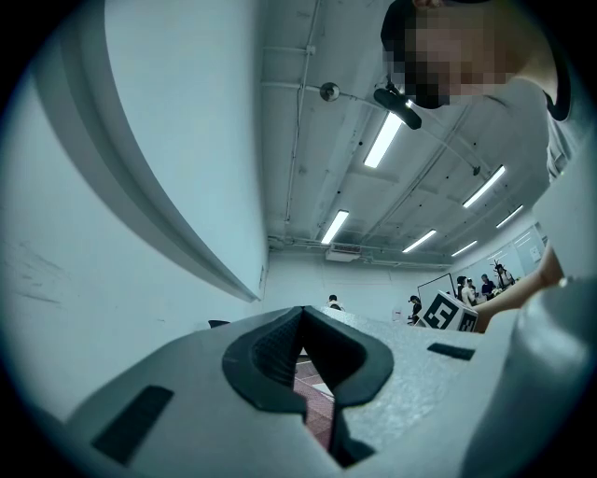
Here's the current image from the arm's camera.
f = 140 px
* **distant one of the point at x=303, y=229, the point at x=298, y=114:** the point at x=303, y=229
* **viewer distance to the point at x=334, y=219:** 2.71 meters
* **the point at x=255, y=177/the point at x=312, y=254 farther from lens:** the point at x=312, y=254
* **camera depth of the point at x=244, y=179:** 1.40 meters
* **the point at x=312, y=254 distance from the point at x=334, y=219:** 2.23 meters
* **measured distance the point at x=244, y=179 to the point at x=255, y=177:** 0.43 meters
